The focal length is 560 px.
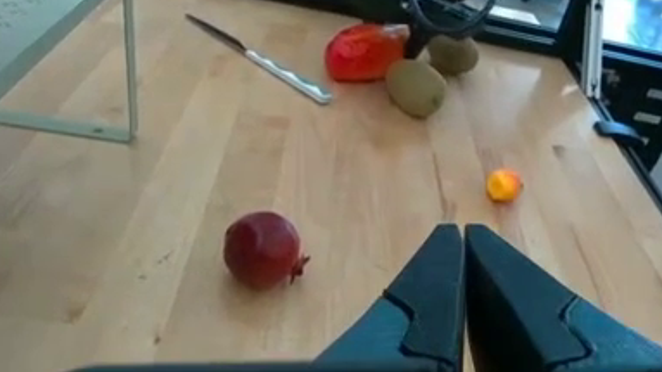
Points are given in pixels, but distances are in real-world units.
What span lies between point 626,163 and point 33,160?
0.569 metres

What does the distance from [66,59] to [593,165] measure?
54.6cm

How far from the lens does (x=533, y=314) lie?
0.223 ft

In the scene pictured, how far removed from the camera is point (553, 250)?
18.07 inches

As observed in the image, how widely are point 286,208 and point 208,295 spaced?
9.9cm

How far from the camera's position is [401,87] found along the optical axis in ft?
1.906

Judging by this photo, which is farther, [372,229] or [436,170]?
[436,170]

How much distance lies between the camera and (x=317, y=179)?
0.484 metres

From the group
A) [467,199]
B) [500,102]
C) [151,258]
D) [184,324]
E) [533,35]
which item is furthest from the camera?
[533,35]

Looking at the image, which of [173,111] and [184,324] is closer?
[184,324]

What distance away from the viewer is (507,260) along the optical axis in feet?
0.279

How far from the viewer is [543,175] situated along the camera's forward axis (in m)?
0.543

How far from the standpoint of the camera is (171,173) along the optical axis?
18.14 inches

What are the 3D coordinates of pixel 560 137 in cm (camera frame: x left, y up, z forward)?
(-26.3, 5.5, 61.0)

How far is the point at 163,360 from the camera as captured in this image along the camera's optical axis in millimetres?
339

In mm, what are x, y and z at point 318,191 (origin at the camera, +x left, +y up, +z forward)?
(8, -4, 472)

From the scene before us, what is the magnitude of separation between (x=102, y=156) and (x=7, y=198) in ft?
0.235

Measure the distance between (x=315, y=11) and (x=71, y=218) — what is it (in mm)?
464

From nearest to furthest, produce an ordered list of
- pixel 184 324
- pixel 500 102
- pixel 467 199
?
pixel 184 324
pixel 467 199
pixel 500 102

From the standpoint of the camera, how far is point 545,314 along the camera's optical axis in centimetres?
6.8

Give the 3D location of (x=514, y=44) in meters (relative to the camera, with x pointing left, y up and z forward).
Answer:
(-0.272, 0.210, 0.792)

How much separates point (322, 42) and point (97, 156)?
0.324 meters

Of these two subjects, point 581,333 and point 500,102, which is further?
point 500,102
